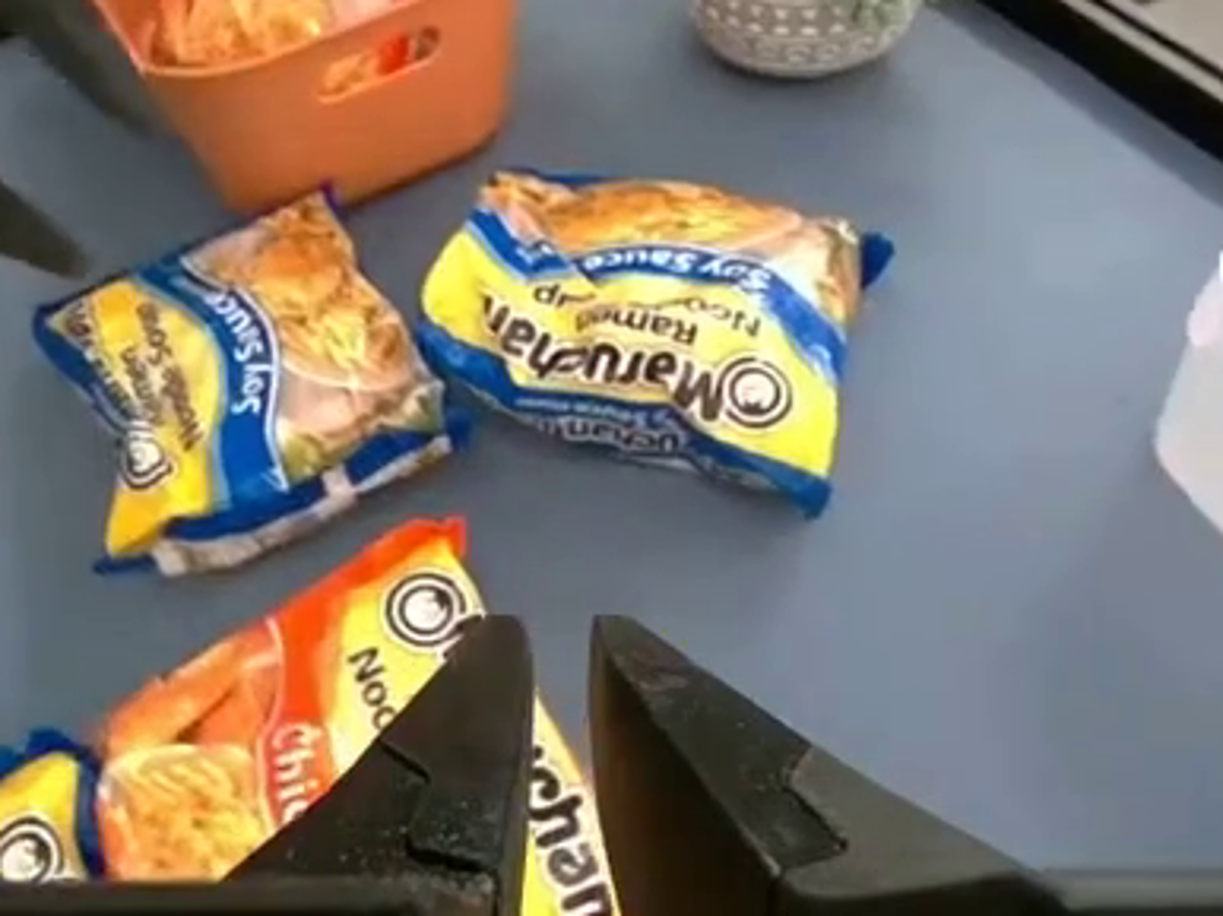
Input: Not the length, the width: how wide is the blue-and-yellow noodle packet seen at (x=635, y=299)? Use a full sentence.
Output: The width across the blue-and-yellow noodle packet seen at (x=635, y=299) works out to 11.9 centimeters.
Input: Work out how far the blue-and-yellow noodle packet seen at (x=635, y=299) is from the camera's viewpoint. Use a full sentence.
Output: Relative to the camera, the blue-and-yellow noodle packet seen at (x=635, y=299) sits at a depth of 29.4 centimeters.
